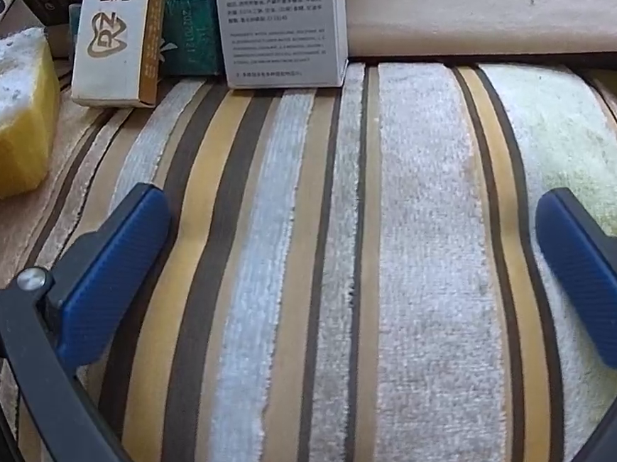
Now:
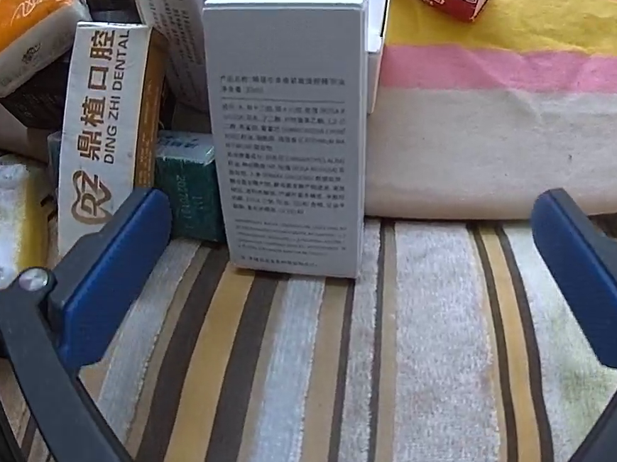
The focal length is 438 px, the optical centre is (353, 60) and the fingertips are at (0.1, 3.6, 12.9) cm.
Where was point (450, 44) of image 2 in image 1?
out of view
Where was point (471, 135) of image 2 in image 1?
out of view
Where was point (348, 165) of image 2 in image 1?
out of view
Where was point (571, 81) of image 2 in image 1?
out of view
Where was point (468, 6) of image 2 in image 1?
out of view
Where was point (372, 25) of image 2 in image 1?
out of view
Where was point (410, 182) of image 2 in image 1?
[385, 19]
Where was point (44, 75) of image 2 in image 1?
out of view
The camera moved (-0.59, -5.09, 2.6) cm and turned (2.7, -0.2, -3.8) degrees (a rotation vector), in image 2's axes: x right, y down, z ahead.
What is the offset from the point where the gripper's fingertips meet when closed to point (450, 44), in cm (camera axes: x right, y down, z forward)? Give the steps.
Same point in image 1: out of view, so can't triangulate
Depth ≈ 19.4 cm
Right of the camera = (x − centre x) × depth / focal length = (450 − 353) × 19.4 / 438 = 4.3 cm
Down from the camera = (y − centre y) × depth / focal length = (44 − 60) × 19.4 / 438 = -0.7 cm
Offset = (right, down, depth) − fingertips = (4.3, -0.7, 19.4) − (0.1, 3.6, 12.9) = (4.2, -4.3, 6.5) cm
Would the fingertips close on that exact spot? no
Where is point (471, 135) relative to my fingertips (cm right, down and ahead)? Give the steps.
Same point in image 1: out of view, so can't triangulate
Depth ≈ 16.7 cm
Right of the camera ≈ 4.7 cm
Down from the camera ≈ 3.0 cm
Offset = (right, down, depth) − fingertips = (4.7, 3.0, 16.7) − (0.1, 3.6, 12.9) = (4.6, -0.6, 3.8) cm
Would the fingertips close on that exact spot? no
